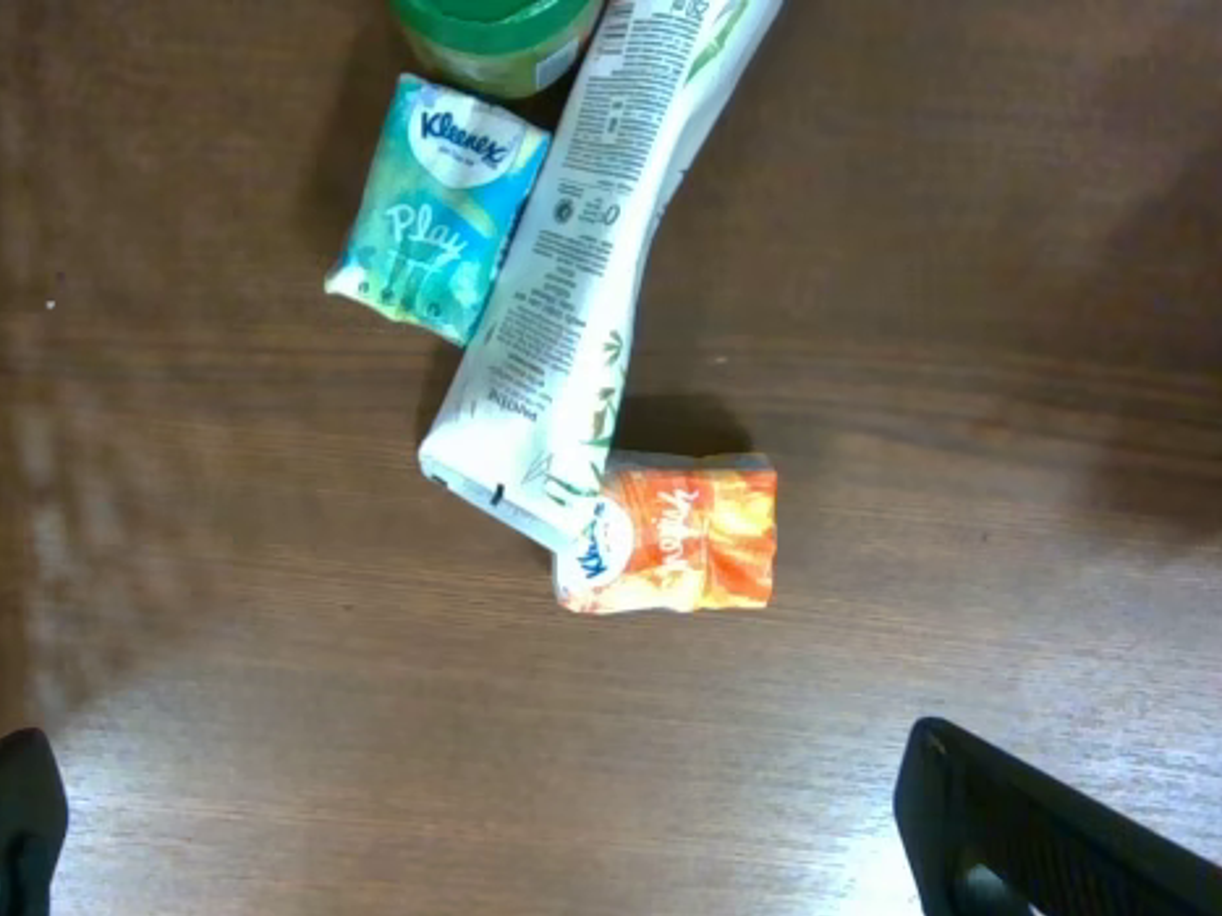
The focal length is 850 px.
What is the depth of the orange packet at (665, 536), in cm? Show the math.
Physical span ≈ 5.5 cm
Edge pixels: (665, 456), (665, 608)
Span in pixels = 608 − 456 = 152 px
Depth = focal length × physical span / span in pixels = 850 × 5.5 / 152 = 30.8 cm
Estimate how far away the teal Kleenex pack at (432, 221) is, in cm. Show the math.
Physical span ≈ 7.4 cm
Edge pixels: (395, 320), (478, 100)
Span in pixels = √((478 − 395)² + (320 − 100)²) = 235 px
Depth = focal length × physical span / span in pixels = 850 × 7.4 / 235 = 26.8 cm
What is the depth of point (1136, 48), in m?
0.28
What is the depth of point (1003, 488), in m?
0.30
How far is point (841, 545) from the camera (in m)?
0.31
